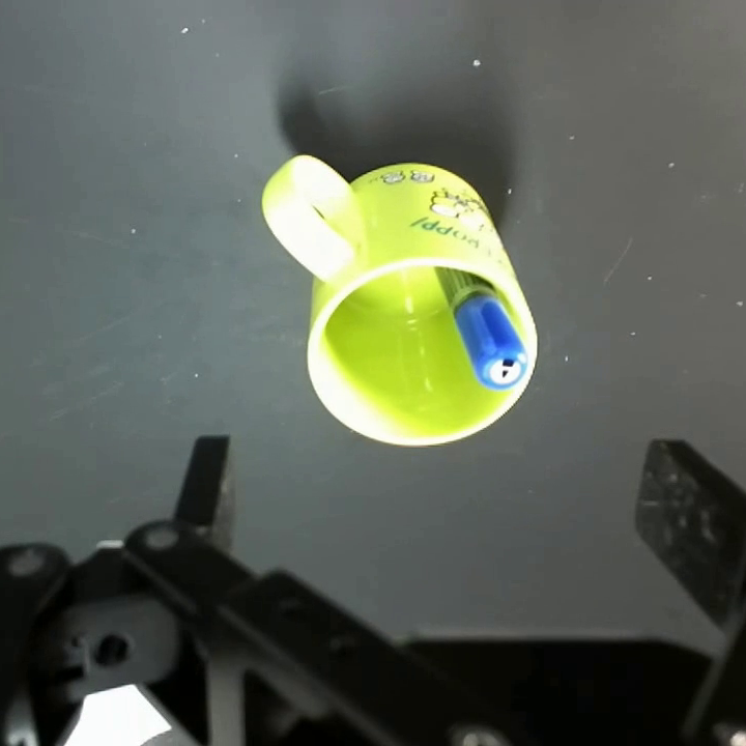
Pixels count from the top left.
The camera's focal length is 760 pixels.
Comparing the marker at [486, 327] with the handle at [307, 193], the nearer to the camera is the marker.
